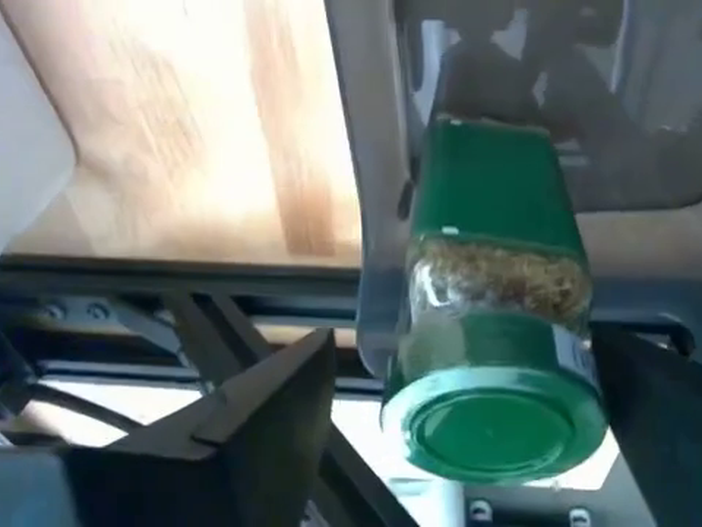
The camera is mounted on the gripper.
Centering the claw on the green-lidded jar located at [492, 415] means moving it 0.6 centimeters to the right and 0.4 centimeters down.
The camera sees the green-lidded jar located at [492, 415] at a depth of 9.4 centimeters.
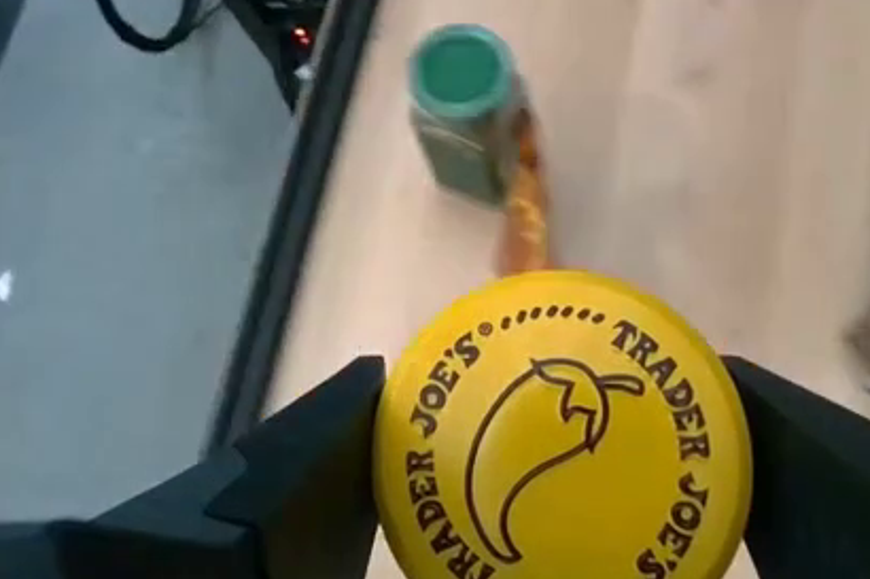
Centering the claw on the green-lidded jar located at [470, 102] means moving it 2.0 centimeters to the left and 2.6 centimeters up.
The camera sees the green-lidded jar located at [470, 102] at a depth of 28.7 centimeters.
